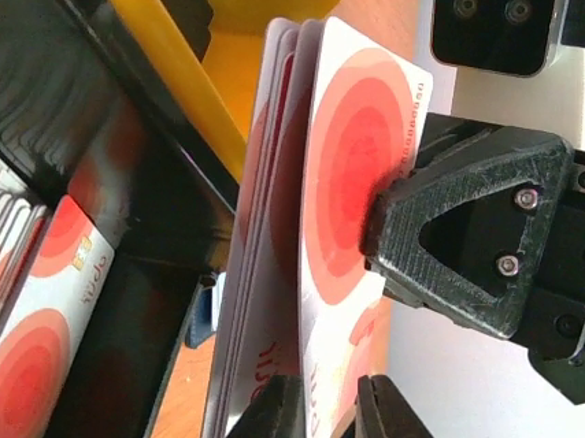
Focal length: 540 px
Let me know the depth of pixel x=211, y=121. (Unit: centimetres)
Close to 14.0 centimetres.
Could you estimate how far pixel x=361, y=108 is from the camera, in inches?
I'd estimate 4.2 inches.
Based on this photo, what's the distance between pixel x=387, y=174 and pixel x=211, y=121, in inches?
That's roughly 1.9 inches.
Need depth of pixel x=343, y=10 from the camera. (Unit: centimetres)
I'd say 49.0 centimetres.
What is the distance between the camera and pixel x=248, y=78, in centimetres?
Maybe 24.8 centimetres.
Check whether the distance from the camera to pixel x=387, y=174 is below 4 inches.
no
